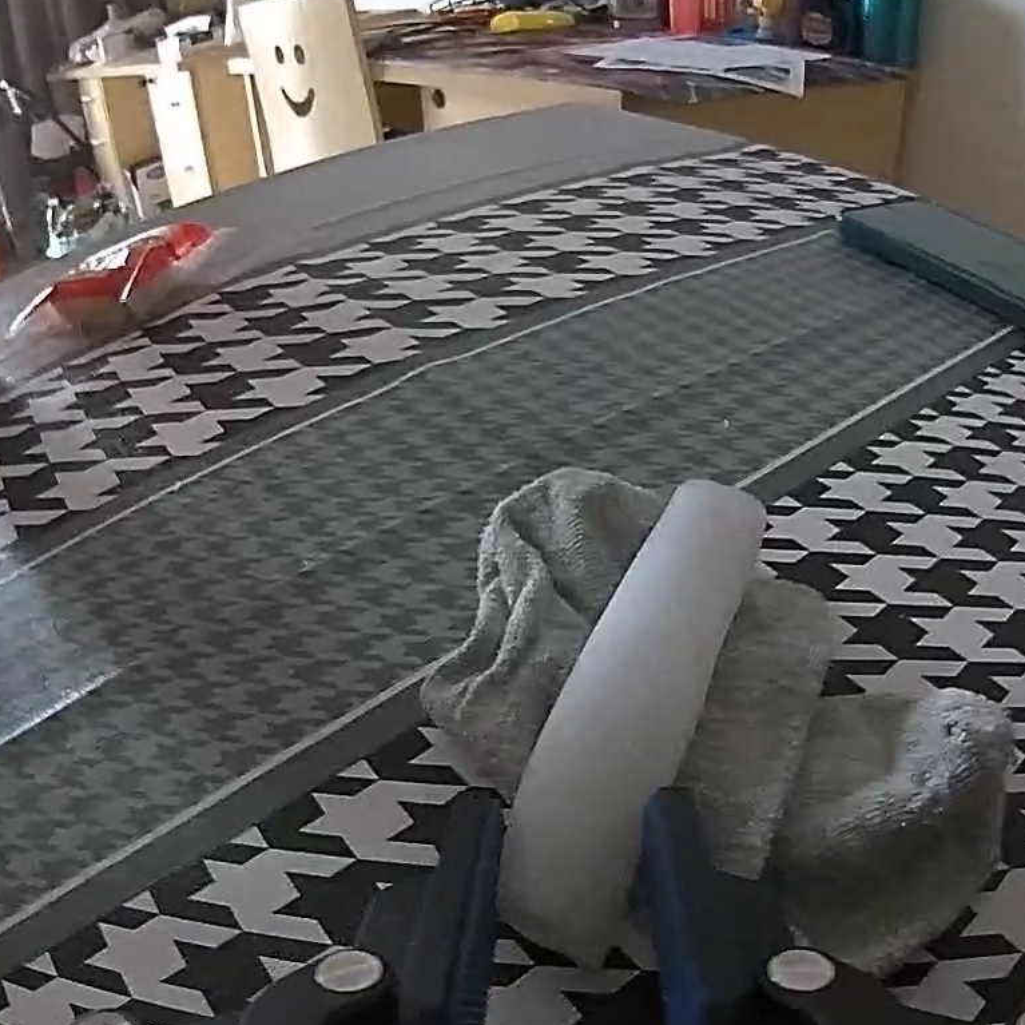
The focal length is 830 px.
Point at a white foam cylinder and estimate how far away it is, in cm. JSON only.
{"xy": [643, 704], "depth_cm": 13.0}
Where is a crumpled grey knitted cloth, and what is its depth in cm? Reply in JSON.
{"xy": [847, 766], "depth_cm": 12.9}
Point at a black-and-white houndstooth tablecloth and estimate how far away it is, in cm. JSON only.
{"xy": [564, 302], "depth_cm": 28.4}
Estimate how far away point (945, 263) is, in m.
0.295
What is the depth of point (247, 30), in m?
0.957
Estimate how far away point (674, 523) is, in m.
0.161
